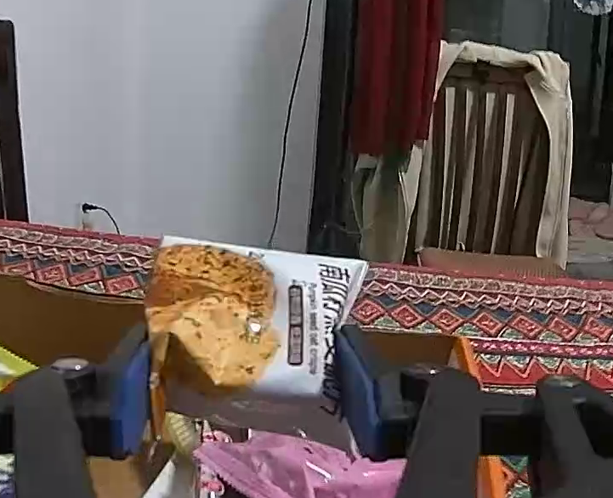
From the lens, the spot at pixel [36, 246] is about 0.60m away.
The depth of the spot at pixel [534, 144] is 1.52m.
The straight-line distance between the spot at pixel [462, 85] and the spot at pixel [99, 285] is 1.22m.
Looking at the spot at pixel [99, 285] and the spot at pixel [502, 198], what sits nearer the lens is the spot at pixel [99, 285].
